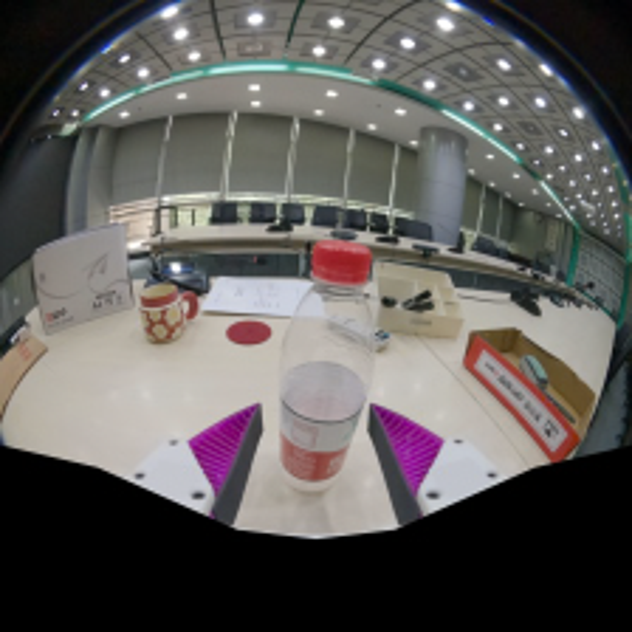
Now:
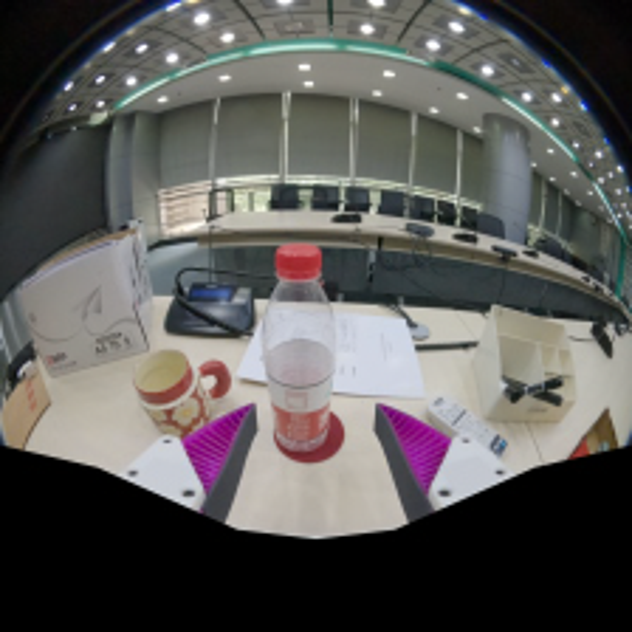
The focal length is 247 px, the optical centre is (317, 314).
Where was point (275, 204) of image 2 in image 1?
[215, 219]
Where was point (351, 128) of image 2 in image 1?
[290, 146]
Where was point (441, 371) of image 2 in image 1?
[341, 307]
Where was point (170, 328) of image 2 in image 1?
hidden
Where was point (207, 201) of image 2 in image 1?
[153, 218]
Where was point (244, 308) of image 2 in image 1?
[202, 277]
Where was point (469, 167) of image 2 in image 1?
[403, 179]
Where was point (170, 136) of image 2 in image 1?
[125, 152]
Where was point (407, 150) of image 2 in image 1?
[342, 166]
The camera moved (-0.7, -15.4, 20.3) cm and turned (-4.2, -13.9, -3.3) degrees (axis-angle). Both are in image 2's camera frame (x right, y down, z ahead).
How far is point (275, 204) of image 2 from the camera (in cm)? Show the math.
In image 1: (215, 219)
Lens distortion: too large to triangulate
Depth ≈ 394.8 cm
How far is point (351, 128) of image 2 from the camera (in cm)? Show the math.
In image 1: (290, 146)
Lens distortion: too large to triangulate
Depth ≈ 367.0 cm
